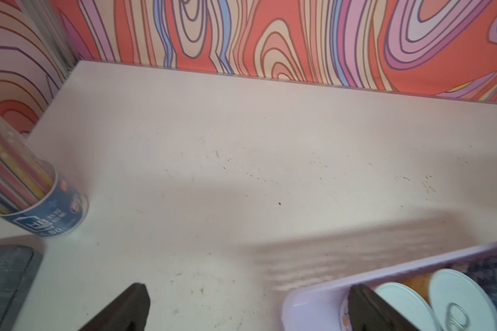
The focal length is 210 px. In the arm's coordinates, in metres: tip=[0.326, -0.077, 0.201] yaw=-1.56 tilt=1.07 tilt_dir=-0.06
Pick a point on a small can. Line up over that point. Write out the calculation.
Small can: pixel (57, 214)
Spot straight below the gripper: (229, 317)
Gap right in the image ≈ -0.207 m
Gap up in the image ≈ 0.094 m
Image right, in the arm's axes = (cos(yaw), sin(yaw)) = (cos(-1.56), sin(-1.56)) = (0.011, -1.000)
Image up, in the arm's axes = (-sin(yaw), cos(yaw)) = (1.000, 0.011)
Move = gap right * image right + gap up * image up = -0.207 * (0.011, -1.000) + 0.094 * (1.000, 0.011) = (0.092, 0.208) m
Target = tip + move = (0.326, -0.077) + (0.092, 0.208) = (0.418, 0.131) m
Distance to move = sqrt(0.092^2 + 0.208^2) = 0.227 m
Lined up to begin with (within 0.02 m)? 0.227 >= 0.02, so no
